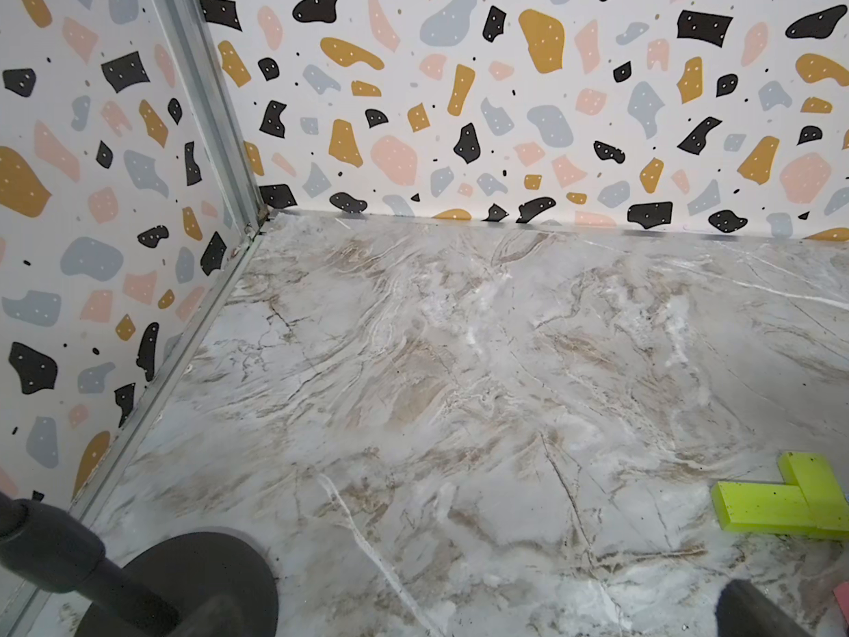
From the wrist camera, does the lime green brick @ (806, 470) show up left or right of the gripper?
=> right
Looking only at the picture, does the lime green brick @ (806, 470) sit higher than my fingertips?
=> yes
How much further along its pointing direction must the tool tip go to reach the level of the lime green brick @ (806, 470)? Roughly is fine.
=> 0.21 metres
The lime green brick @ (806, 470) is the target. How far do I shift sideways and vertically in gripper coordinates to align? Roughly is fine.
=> right by 0.25 metres / down by 0.14 metres
